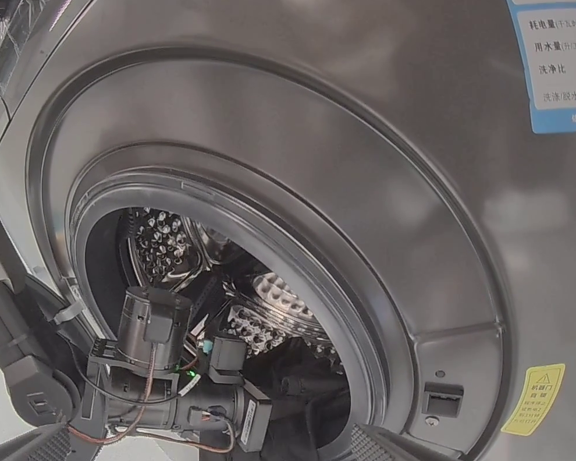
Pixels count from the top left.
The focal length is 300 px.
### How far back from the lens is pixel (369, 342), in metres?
0.155 m

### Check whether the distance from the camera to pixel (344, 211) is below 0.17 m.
Yes

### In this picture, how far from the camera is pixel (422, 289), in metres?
0.132 m

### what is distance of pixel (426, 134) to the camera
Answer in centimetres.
10.1 cm

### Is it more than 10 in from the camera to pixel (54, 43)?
No

